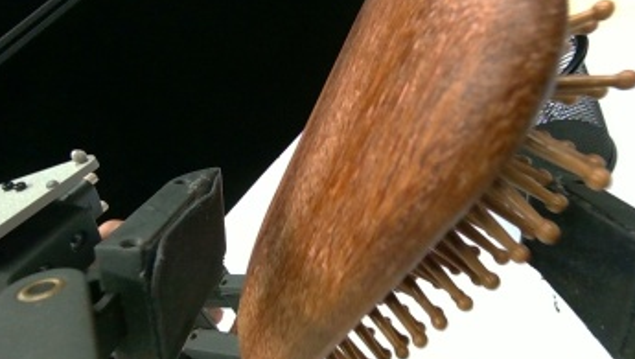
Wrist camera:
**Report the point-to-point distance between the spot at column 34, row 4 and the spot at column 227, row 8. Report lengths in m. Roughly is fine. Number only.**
0.49

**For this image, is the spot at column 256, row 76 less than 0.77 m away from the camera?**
no

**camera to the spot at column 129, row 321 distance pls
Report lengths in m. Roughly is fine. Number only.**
0.07

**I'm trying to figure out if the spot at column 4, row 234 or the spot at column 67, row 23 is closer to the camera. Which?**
spot at column 4, row 234

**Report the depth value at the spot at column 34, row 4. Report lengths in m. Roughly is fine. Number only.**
0.99

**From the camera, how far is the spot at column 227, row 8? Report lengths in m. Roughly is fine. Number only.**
1.24

